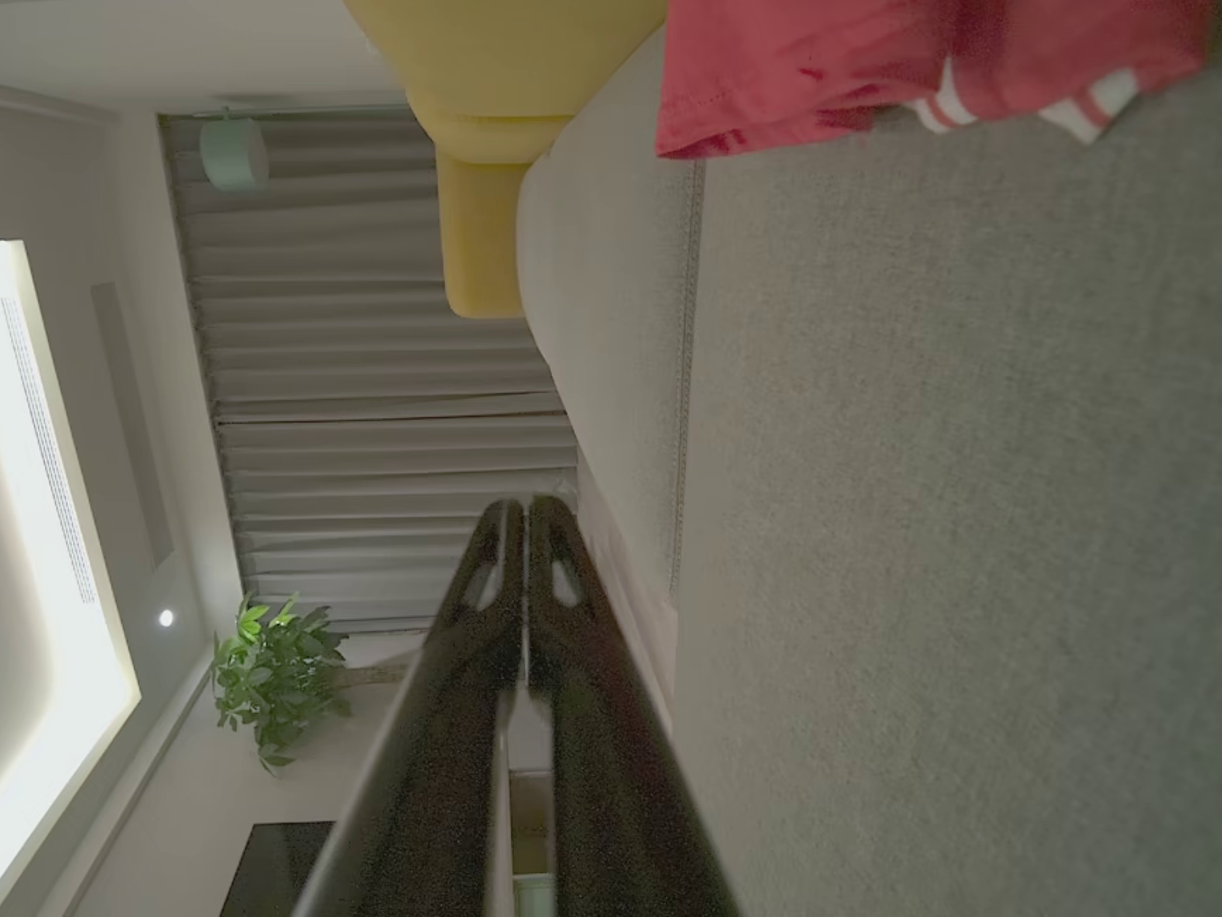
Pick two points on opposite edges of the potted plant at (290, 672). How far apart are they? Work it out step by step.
Physical size ≈ 68.1 cm
Edge pixels: (234, 730), (330, 631)
Apparent size = sqrt((330 - 234)^2 + (730 - 631)^2) = 138 px
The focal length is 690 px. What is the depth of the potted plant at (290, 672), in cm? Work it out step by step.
Distance = focal length * physical size / apparent size = 690 * 68.1 / 138 = 340.5 cm
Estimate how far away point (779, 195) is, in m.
0.26
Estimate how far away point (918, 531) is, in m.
0.18
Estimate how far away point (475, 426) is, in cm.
395.8
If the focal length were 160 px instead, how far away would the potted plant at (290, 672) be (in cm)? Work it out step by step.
Distance = focal length * physical size / apparent size = 160 * 68.1 / 138 = 79.0 cm
